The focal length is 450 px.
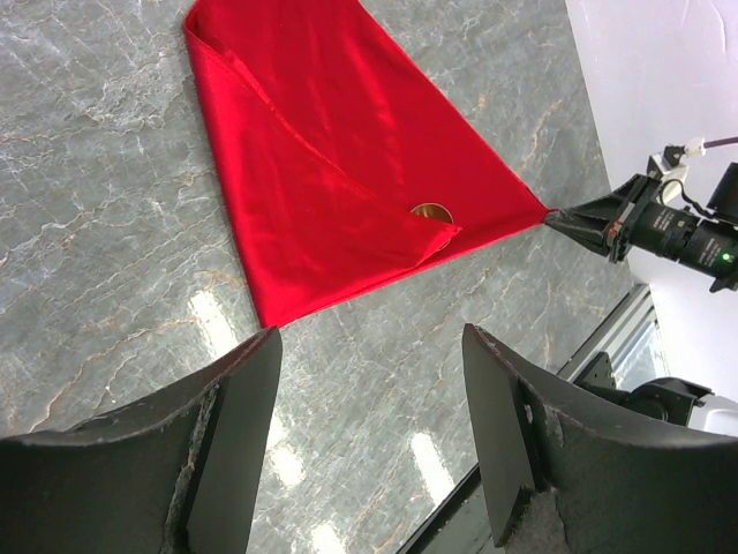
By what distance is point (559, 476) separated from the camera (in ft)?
0.234

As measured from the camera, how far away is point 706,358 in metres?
0.789

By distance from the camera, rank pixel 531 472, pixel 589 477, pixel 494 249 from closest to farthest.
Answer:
pixel 589 477 < pixel 531 472 < pixel 494 249

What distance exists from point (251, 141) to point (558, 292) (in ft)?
1.510

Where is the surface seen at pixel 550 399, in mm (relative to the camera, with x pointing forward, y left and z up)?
(85, -33, -23)

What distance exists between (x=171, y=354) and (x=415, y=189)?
0.273 metres

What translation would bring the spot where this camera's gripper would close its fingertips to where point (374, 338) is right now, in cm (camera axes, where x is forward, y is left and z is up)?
(27.2, 0.0, -3.7)

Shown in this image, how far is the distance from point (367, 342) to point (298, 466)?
0.121 metres

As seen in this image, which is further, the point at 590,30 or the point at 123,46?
the point at 590,30

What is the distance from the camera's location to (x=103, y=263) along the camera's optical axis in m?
0.289

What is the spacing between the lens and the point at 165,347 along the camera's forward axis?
12.22 inches

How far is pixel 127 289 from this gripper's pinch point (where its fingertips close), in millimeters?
220

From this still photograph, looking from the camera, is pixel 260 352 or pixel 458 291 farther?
pixel 458 291

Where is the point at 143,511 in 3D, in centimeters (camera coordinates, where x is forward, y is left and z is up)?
(6.2, 3.2, -3.2)

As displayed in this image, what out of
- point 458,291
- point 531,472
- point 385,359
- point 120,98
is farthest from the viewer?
point 458,291

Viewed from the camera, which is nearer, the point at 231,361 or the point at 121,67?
the point at 231,361

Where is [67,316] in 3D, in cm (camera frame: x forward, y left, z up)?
(27.6, 19.0, -2.3)

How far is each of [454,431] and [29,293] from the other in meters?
0.396

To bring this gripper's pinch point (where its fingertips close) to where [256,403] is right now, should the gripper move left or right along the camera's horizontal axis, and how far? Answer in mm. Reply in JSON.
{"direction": "left", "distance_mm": 29}

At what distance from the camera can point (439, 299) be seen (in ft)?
1.566

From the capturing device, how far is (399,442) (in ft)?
1.432

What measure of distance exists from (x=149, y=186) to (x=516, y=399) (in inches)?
11.61

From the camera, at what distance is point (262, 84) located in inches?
13.97

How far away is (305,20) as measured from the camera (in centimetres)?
38.3

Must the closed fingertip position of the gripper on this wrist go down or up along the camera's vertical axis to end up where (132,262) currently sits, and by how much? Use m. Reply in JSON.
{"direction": "up", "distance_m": 0.029}

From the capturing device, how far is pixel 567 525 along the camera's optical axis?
2.76 inches

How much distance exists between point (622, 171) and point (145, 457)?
2.699 feet
